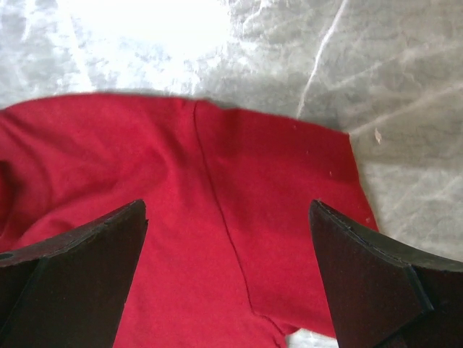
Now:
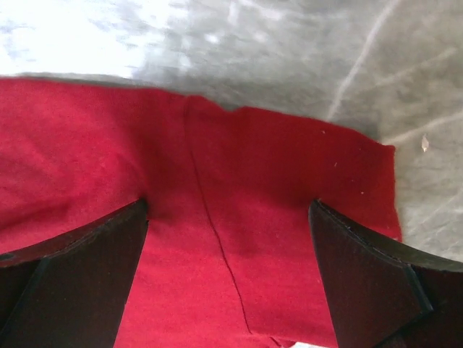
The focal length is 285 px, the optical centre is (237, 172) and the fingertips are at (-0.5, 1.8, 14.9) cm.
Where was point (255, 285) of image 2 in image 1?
[255, 265]
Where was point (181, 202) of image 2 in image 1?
[194, 183]
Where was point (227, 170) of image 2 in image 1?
[226, 156]
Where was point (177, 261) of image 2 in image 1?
[192, 236]
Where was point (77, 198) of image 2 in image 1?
[123, 177]
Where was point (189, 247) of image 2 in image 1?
[201, 223]
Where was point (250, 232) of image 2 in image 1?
[247, 211]
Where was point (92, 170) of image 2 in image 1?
[134, 155]
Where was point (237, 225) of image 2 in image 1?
[236, 204]
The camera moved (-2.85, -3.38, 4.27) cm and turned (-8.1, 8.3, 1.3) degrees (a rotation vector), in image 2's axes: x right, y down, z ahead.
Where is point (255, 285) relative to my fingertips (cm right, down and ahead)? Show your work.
Match in image 1: (255, 265)
Lens distortion: small
Corrected for the turn = (255, 265) rotated by (8.1, -8.3, -1.3) degrees = (215, 222)
Disparity in y = 222 − 285 = -63 px
Pixels from centre = 222 − 172 = 50 px
Depth = (focal length × move down − pixels from centre × move ahead) ÷ disparity = (285 × (-3.38) − 50 × 4.27) ÷ (-63) = (-963.3 − 213.5) ÷ (-63) = -1176.8 ÷ (-63) = 18.7 cm
Right of the camera = (x − centre x) × depth ÷ focal length = (255 − 237) × 18.7 ÷ 285 = 1.2 cm
Down from the camera = (y − centre y) × depth ÷ focal length = (285 − 172) × 18.7 ÷ 285 = 7.4 cm
Offset = (right, down, depth) − fingertips = (1.2, 7.4, 18.7) − (-0.5, 1.8, 14.9) = (1.7, 5.6, 3.8) cm
Between the fingers? no
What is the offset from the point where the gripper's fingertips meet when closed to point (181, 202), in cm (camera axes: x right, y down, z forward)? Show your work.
Match in image 1: (194, 183)
Lens distortion: small
Corrected for the turn = (194, 183) rotated by (8.1, -8.3, -1.3) degrees = (150, 144)
Disparity in y = 144 − 202 = -58 px
Pixels from centre = 144 − 172 = -28 px
Depth = (focal length × move down − pixels from centre × move ahead) ÷ disparity = (285 × (-3.38) − (-28) × 4.27) ÷ (-58) = (-963.3 − (-119.56)) ÷ (-58) = -843.74 ÷ (-58) = 14.5 cm
Right of the camera = (x − centre x) × depth ÷ focal length = (181 − 237) × 14.5 ÷ 285 = -2.8 cm
Down from the camera = (y − centre y) × depth ÷ focal length = (202 − 172) × 14.5 ÷ 285 = 1.5 cm
Offset = (right, down, depth) − fingertips = (-2.8, 1.5, 14.5) − (-0.5, 1.8, 14.9) = (-2.3, -0.3, -0.4) cm
Between the fingers? maybe
